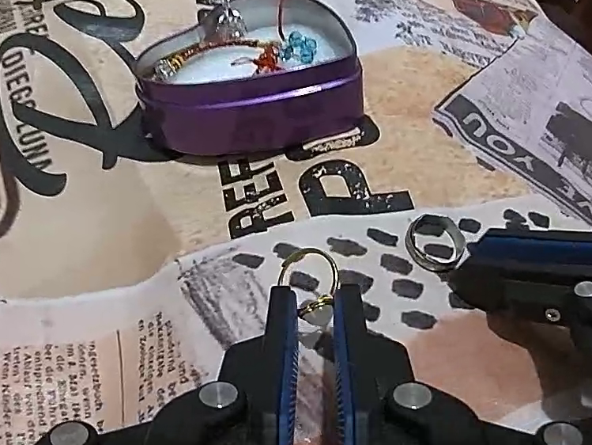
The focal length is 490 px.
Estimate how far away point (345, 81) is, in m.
0.193
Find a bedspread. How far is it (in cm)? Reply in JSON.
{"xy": [1, 318], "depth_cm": 14.1}
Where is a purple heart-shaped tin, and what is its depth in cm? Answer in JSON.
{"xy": [250, 100], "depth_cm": 18.7}
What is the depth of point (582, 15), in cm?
191.9
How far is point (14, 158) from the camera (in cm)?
19.1
